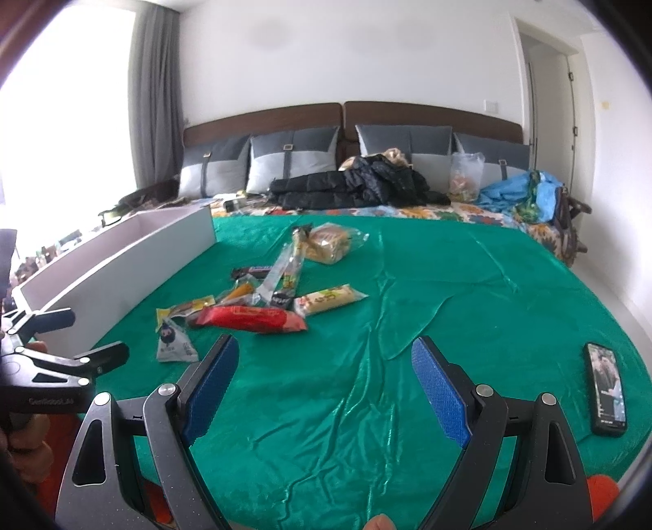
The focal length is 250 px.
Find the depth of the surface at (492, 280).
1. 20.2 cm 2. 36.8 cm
2.
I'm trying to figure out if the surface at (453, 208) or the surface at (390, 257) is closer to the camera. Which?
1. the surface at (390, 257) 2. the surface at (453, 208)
1.
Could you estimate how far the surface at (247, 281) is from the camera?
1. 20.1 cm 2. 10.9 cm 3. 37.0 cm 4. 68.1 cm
3.
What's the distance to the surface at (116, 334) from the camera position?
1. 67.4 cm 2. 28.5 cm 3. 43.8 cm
2.
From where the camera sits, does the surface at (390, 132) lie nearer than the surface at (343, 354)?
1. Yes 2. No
2.
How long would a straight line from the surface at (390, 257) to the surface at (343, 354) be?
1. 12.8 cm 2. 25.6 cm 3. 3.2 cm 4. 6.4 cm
2.
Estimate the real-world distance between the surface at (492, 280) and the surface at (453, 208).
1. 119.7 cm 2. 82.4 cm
2.
